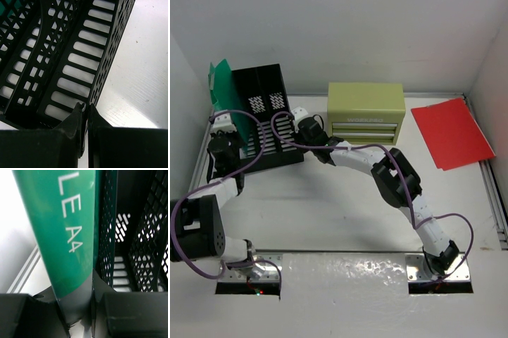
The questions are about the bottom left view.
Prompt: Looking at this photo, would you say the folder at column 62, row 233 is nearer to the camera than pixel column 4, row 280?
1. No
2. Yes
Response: 2

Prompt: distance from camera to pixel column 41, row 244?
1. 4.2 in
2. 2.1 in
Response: 2

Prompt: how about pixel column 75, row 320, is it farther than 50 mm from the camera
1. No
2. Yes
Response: 2

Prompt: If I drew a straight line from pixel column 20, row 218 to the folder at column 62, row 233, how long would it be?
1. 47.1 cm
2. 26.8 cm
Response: 1

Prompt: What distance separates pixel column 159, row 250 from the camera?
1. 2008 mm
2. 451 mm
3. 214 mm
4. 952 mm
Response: 3

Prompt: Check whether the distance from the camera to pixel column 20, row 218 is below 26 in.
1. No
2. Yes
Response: 2

